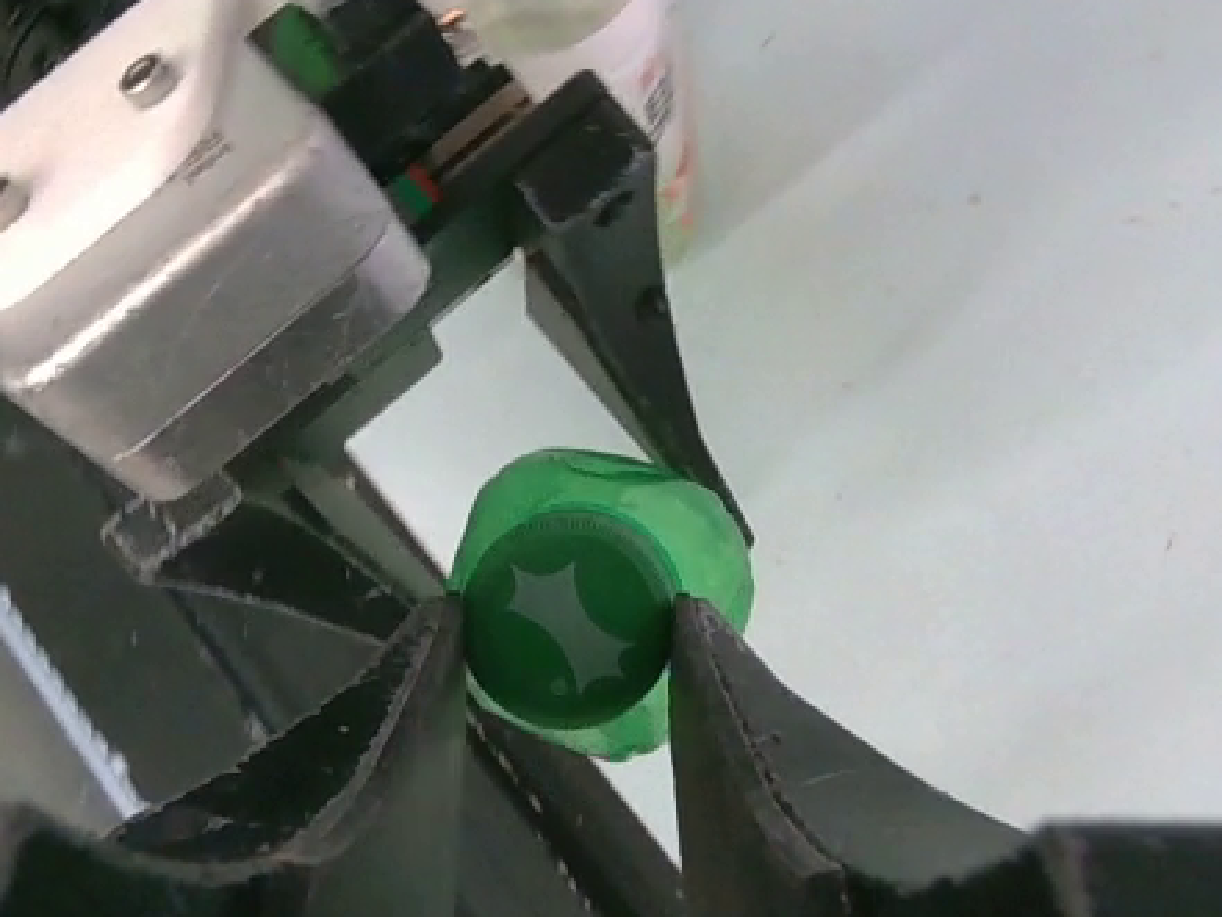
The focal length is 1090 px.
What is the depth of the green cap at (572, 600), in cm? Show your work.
Actual size ≈ 3.0 cm
Opposite edges: (572, 511), (572, 727)
Apparent size = 727 − 511 = 216 px
Depth = focal length × actual size ÷ apparent size = 1090 × 3.0 ÷ 216 = 15.1 cm
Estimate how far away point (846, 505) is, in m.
0.401
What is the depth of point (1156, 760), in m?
0.371
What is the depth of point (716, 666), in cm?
11.5
